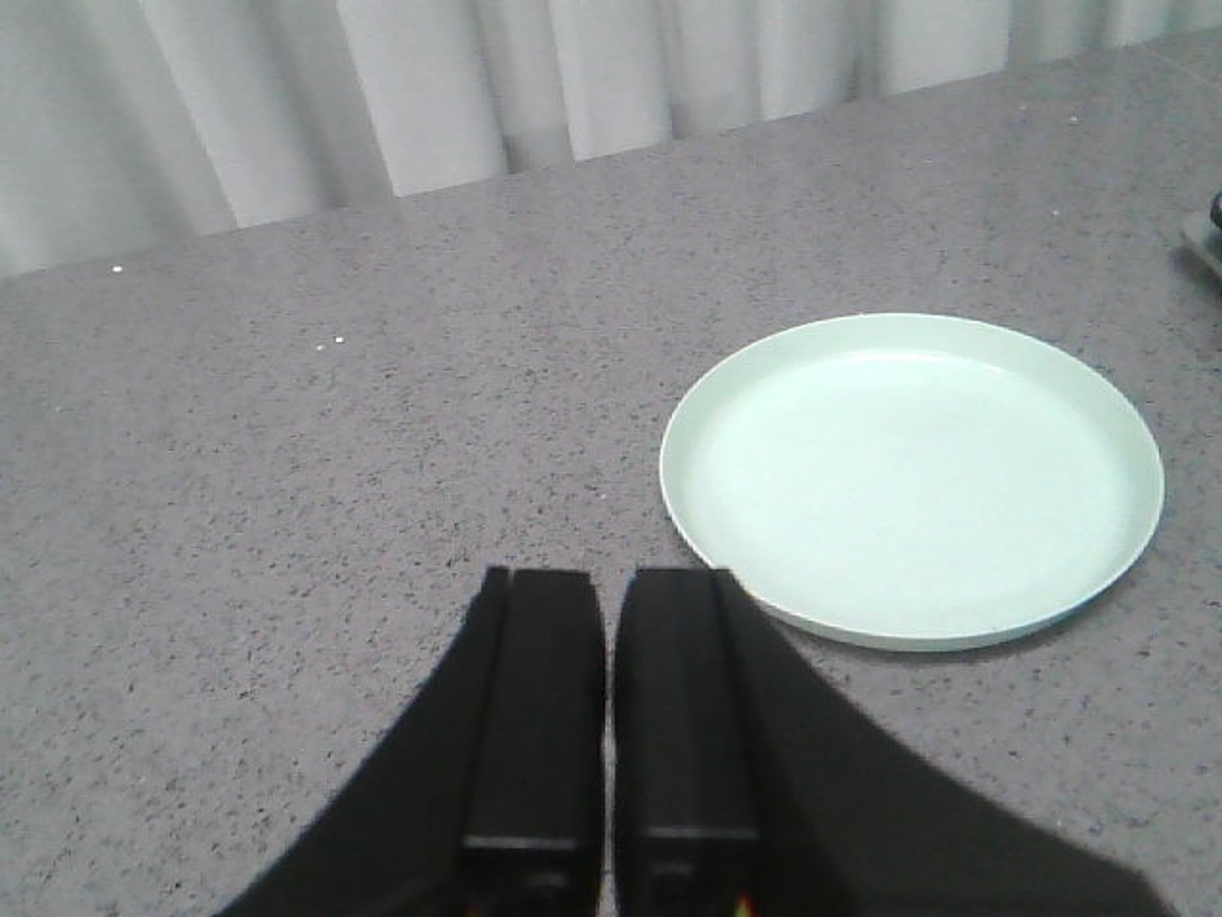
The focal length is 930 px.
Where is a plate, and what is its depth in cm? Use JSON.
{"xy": [913, 482], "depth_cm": 37.3}
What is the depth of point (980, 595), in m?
0.328
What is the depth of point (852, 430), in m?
0.402
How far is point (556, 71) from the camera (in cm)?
65.5
